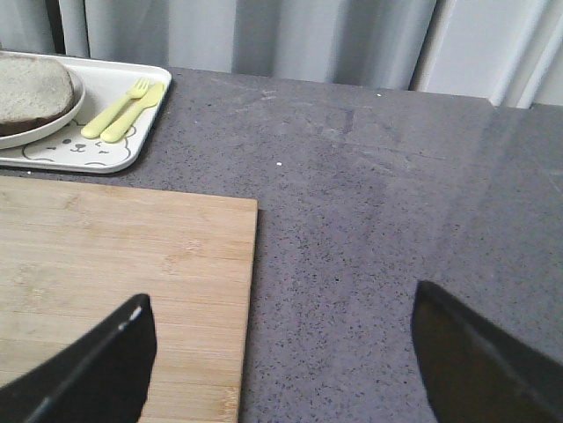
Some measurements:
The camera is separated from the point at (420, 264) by forty-two centimetres.
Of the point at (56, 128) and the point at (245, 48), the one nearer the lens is the point at (56, 128).
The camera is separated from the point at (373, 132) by sixty-one centimetres.
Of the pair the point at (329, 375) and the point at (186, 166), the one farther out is the point at (186, 166).
